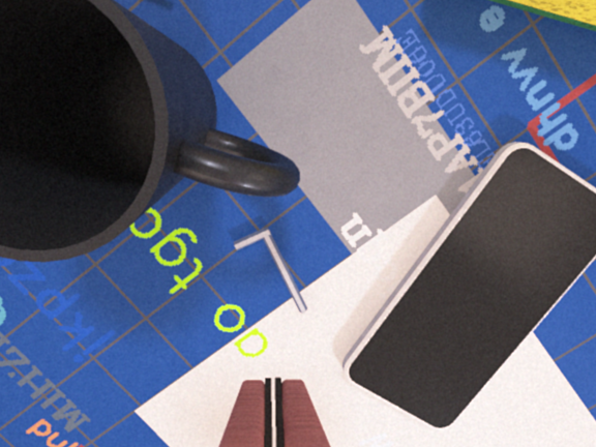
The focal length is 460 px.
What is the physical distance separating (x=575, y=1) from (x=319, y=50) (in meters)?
0.10

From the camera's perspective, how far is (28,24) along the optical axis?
13.2cm

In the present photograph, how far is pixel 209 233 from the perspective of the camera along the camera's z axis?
219 mm

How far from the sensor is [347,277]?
229 millimetres

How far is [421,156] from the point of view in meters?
0.22

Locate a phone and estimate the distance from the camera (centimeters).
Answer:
[482, 285], 22.6 centimeters

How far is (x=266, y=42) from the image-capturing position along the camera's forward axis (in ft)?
0.65

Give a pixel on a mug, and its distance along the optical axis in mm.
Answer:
(47, 116), 175 mm

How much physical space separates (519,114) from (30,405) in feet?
0.94

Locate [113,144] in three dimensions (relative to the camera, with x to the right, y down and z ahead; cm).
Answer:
(-8.4, -3.6, 20.1)

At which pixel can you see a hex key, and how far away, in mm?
[277, 260], 221 mm

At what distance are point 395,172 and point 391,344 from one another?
0.09 metres

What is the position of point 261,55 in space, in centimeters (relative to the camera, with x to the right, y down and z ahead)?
(-1.6, -7.4, 20.0)

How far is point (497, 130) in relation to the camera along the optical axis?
216mm

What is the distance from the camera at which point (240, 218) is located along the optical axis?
0.716 feet

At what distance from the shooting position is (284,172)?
5.23 inches
